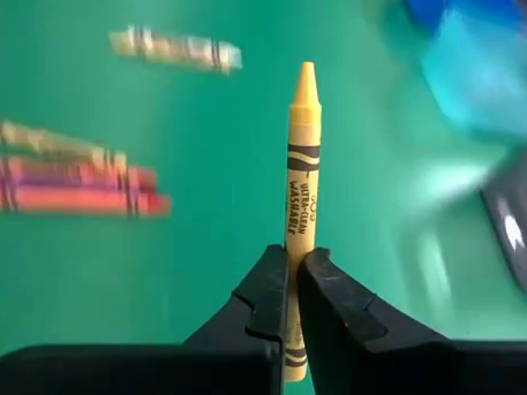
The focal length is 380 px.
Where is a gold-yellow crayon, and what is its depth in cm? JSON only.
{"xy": [303, 150], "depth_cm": 9.5}
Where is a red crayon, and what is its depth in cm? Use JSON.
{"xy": [21, 171], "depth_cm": 20.0}
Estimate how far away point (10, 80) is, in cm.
23.3
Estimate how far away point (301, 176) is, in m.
0.097
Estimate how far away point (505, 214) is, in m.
0.318
